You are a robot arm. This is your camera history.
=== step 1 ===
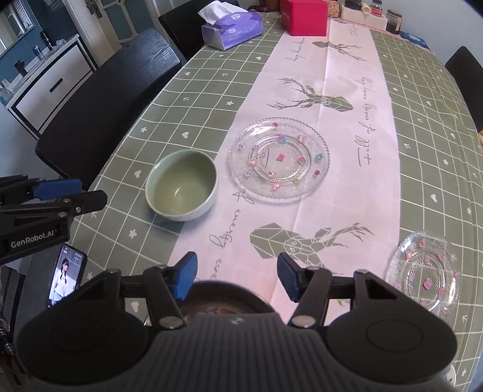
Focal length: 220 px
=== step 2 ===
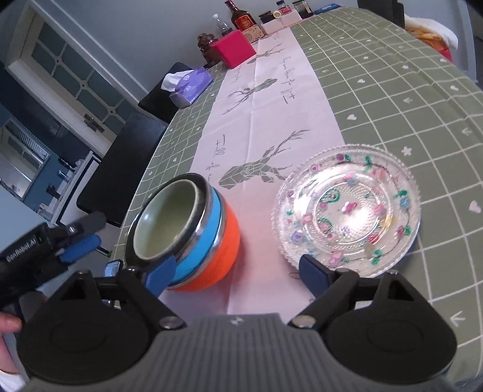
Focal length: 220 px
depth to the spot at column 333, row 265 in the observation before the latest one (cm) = 26.2
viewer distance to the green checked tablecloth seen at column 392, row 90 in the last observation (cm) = 26.5
